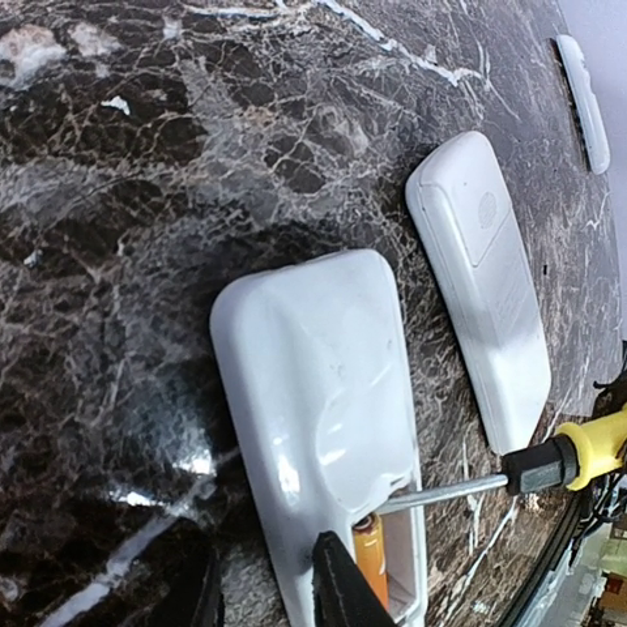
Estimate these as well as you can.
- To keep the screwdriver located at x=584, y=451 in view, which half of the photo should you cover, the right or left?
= left
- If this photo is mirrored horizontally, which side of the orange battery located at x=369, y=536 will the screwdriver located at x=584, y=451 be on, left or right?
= left
